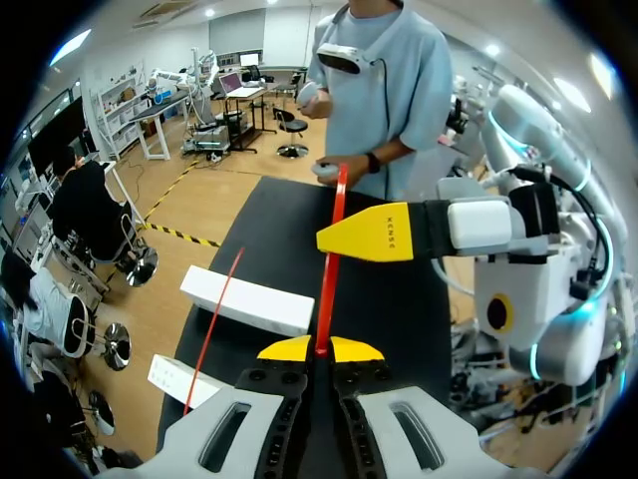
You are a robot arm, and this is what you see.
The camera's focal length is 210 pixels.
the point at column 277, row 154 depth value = 2.30 meters.
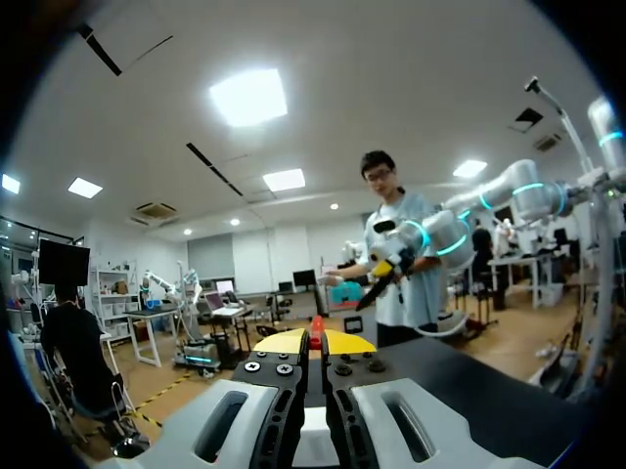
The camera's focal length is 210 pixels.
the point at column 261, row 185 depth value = 3.23 meters.
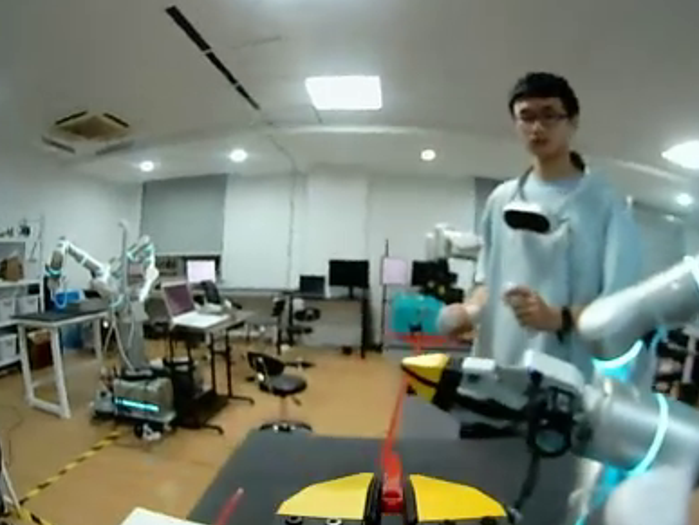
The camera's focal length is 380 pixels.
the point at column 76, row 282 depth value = 4.22 meters.
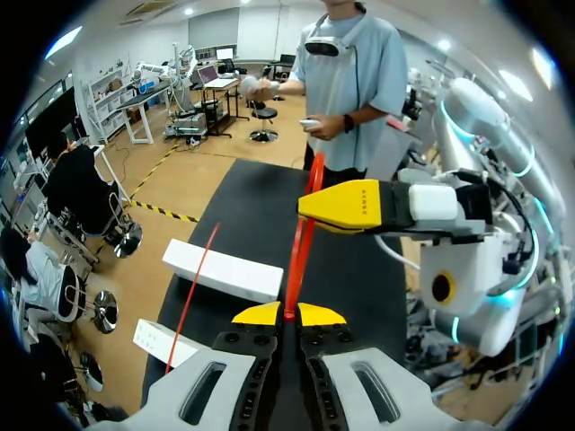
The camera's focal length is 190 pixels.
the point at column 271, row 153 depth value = 2.13 meters.
